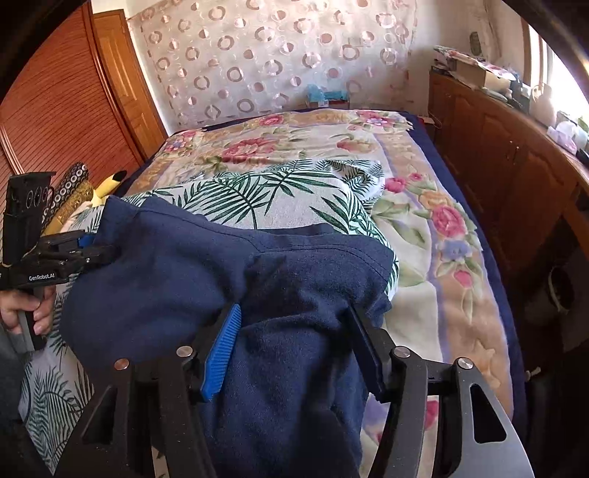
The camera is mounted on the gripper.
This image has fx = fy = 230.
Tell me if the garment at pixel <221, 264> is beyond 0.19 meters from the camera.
No.
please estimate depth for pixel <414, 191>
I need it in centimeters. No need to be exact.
62 centimeters.
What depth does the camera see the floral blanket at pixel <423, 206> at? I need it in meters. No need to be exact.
0.57 meters.
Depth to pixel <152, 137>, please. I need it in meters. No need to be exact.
1.64 meters.
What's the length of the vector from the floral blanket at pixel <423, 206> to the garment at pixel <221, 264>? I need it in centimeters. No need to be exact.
62 centimeters.
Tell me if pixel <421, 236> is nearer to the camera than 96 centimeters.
Yes.
